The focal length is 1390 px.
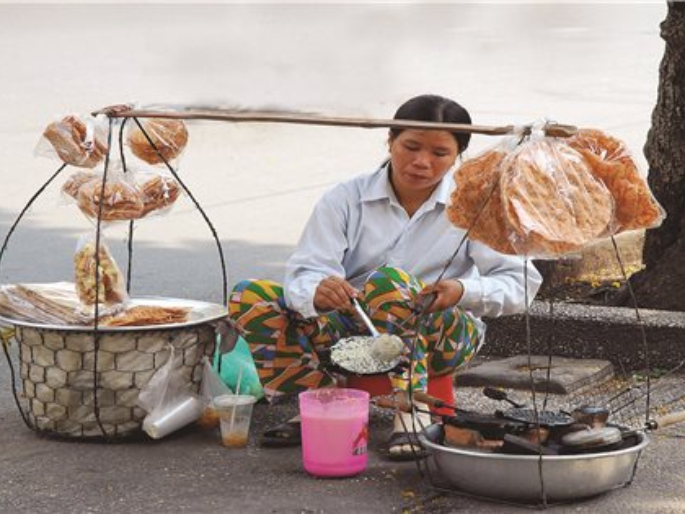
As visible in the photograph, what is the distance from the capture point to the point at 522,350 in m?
5.26

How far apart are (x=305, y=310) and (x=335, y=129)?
8538 millimetres

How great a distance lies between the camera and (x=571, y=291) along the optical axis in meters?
5.89

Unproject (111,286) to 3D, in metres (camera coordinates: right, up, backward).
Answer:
(-0.71, -0.09, -4.27)

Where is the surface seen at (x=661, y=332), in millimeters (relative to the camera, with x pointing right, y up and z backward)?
(1145, -270, -4977)

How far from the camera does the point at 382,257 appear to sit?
423 cm

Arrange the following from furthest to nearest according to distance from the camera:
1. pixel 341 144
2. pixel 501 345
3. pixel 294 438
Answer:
pixel 341 144, pixel 501 345, pixel 294 438

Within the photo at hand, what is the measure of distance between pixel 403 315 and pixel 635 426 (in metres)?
0.86

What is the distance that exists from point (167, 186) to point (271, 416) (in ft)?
2.66

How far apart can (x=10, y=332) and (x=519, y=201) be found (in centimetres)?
175

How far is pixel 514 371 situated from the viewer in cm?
496

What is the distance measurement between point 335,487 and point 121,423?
771 millimetres

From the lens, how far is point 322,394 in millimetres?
3816

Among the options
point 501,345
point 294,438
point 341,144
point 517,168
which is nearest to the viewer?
point 517,168

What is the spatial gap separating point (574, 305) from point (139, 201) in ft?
6.03

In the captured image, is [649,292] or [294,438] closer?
[294,438]

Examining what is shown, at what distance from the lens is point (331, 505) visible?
357 cm

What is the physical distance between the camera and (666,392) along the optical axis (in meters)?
4.77

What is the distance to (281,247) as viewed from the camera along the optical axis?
309 inches

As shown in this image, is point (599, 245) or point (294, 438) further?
point (599, 245)

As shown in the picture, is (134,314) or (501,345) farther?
(501,345)

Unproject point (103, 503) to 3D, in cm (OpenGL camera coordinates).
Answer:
(-62, -64, -364)

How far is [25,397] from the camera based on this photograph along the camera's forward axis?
429cm
